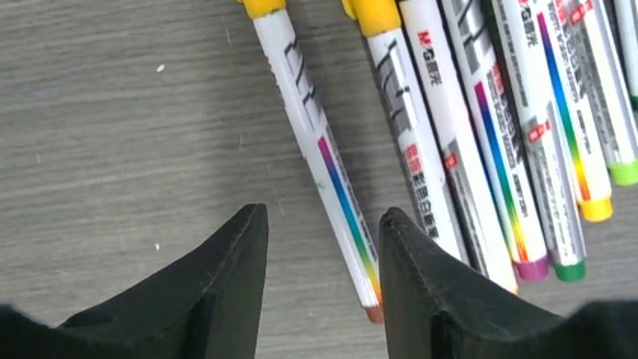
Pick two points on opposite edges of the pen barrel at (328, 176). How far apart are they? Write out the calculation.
Physical size ≈ 9.1 cm
Opposite edges: (268, 15), (377, 305)
Apparent size = sqrt((377 - 268)^2 + (305 - 15)^2) = 310 px
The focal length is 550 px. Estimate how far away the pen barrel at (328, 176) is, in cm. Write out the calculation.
Depth = focal length * physical size / apparent size = 550 * 9.1 / 310 = 16.1 cm
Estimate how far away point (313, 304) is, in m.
0.18
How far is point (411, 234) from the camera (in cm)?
11.6
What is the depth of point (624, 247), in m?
0.17
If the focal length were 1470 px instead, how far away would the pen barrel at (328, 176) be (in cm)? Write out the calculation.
Depth = focal length * physical size / apparent size = 1470 * 9.1 / 310 = 43.2 cm
